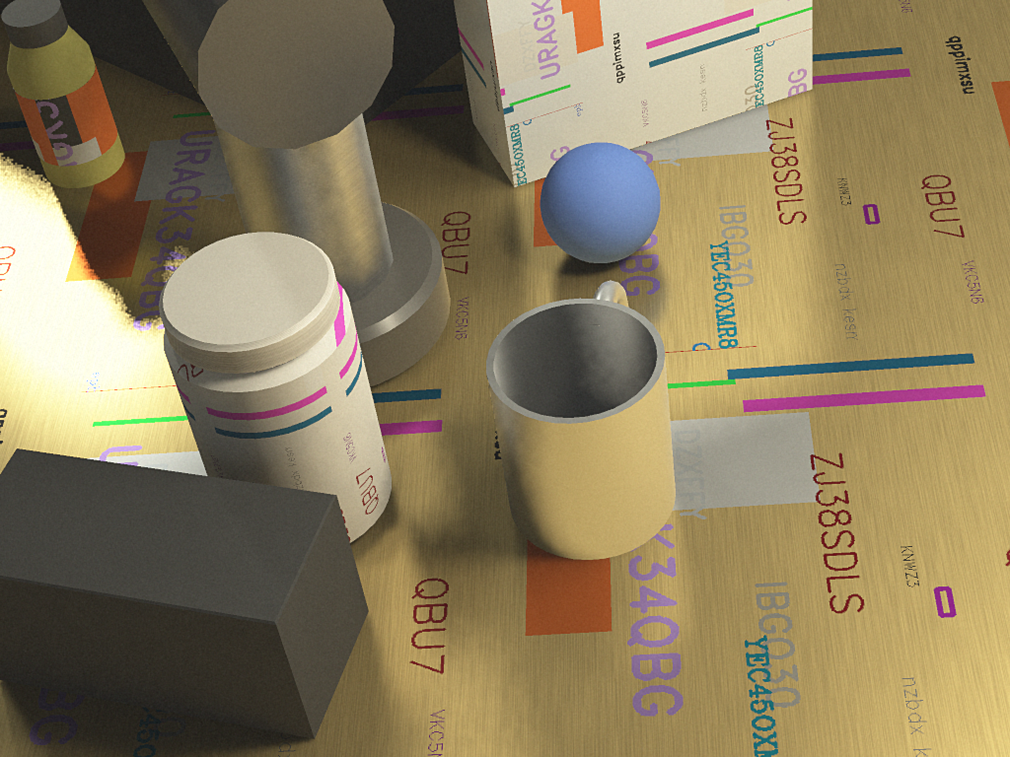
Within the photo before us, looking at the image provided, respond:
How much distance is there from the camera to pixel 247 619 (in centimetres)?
63.5

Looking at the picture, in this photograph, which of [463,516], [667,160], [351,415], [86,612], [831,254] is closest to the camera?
[86,612]

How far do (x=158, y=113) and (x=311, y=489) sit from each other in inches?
14.02

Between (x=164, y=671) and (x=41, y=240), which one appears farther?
(x=41, y=240)

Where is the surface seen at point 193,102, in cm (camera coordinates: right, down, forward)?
(-17.3, -15.4, 99.5)

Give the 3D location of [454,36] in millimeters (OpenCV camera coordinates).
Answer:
(-28, -189, 990)

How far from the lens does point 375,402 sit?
2.650ft

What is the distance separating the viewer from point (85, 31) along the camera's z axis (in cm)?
102.8

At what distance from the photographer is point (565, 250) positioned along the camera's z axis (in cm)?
84.2

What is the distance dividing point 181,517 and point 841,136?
0.411m

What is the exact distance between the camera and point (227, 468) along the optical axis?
0.708 meters

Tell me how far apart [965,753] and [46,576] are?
1.115ft

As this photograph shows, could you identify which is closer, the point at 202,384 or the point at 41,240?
the point at 202,384

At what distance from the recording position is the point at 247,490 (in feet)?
2.226

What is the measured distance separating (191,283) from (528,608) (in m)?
0.184

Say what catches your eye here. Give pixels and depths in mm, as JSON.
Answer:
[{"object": "ball", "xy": [600, 202], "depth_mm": 817}, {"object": "mug", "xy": [592, 459], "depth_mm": 686}]

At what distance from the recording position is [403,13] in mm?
949

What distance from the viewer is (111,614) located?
25.91 inches
